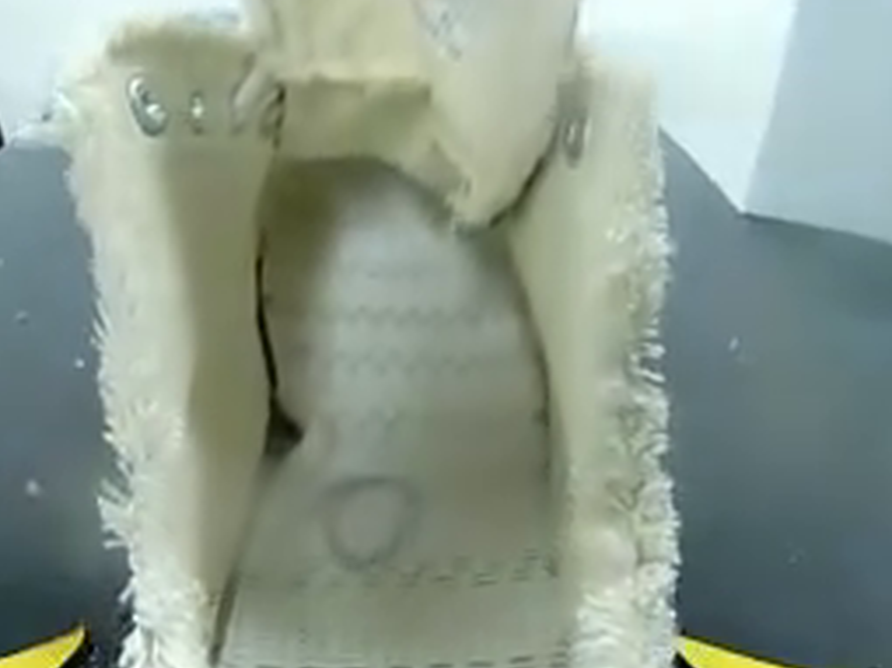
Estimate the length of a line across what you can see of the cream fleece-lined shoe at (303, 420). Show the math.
True span ≈ 7.3 cm
Edge pixels: (110, 436), (657, 391)
Span in the image = √((657 − 110)² + (436 − 391)²) = 549 px
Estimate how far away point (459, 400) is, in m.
0.181
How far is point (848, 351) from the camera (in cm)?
23.8
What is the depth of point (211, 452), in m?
0.130
